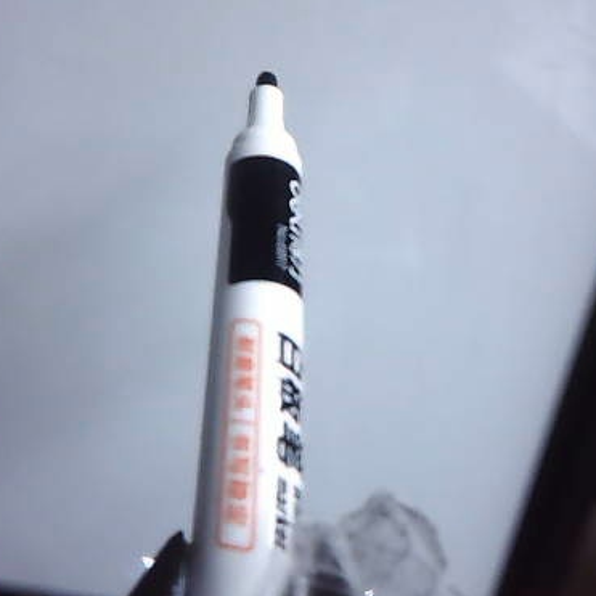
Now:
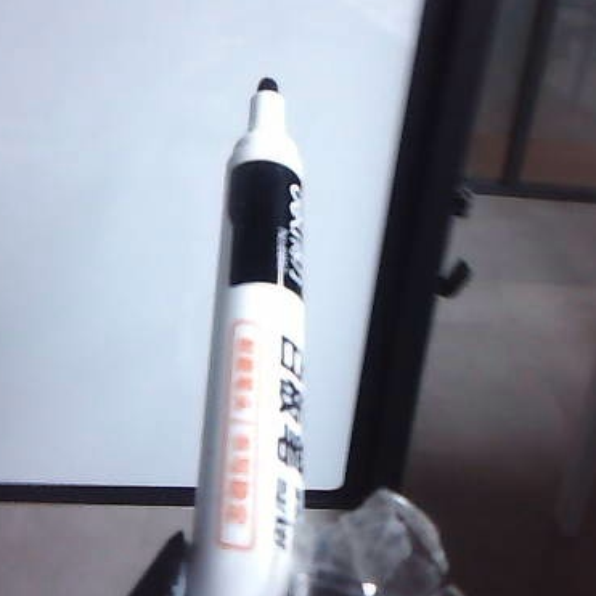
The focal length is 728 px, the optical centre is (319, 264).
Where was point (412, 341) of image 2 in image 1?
[563, 547]
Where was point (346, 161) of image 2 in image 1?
[515, 378]
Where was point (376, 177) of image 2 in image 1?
[543, 394]
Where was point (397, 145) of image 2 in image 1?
[568, 369]
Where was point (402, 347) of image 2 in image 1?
[553, 551]
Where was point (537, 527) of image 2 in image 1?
out of view
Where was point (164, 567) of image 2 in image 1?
on the gripper
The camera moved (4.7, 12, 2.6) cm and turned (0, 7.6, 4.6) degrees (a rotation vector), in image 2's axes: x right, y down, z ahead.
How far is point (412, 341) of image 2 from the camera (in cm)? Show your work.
In image 1: (563, 547)
Lens distortion: small
Corrected for the turn = (563, 547) rotated by (0, -7.6, -4.6) degrees = (480, 521)
Parallax in y = 521 - 341 = 180 px
Pixels from centre = 521 - 264 = 257 px
Depth = (focal length · move down - pixels from centre · move ahead) / parallax = (728 · 12 - 257 · 2.6) / 180 = (8736 - 668.2) / 180 = 8067.8 / 180 = 44.8 cm
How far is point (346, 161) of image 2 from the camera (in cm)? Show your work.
In image 1: (515, 378)
Lens distortion: small
Corrected for the turn = (515, 378) rotated by (0, -7.6, -4.6) degrees = (423, 363)
Parallax in y = 363 - 161 = 202 px
Pixels from centre = 363 - 264 = 99 px
Depth = (focal length · move down - pixels from centre · move ahead) / parallax = (728 · 12 - 99 · 2.6) / 202 = (8736 - 257.4) / 202 = 8478.6 / 202 = 42.0 cm
